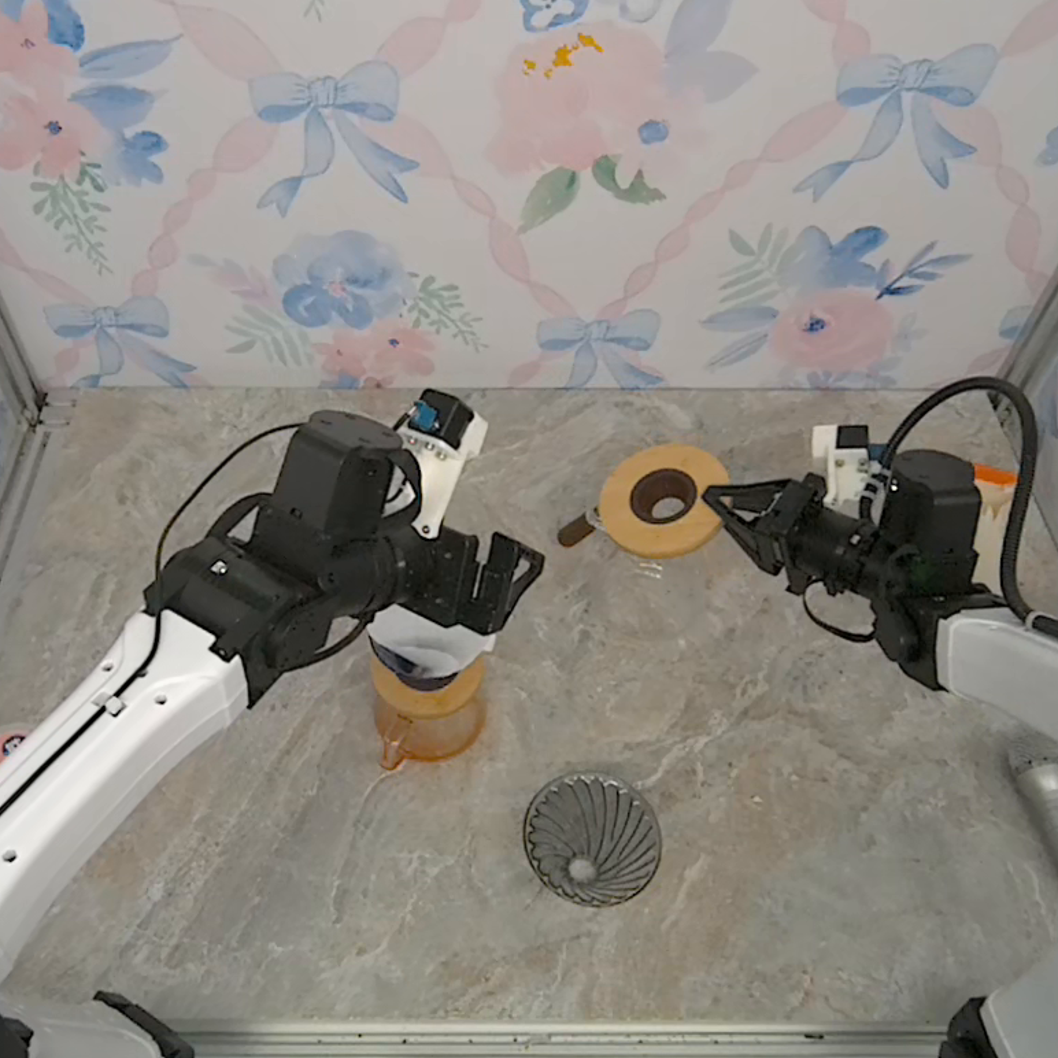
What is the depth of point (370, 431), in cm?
59.8
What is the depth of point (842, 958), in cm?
83.3
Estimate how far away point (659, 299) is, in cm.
116.6
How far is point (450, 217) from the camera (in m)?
1.081
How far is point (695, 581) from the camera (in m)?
1.056
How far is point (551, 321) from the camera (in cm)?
119.4
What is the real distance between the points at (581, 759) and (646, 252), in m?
0.548
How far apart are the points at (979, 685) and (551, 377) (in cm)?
67.3
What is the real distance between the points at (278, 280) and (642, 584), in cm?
51.9
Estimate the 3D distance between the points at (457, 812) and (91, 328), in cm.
70.2
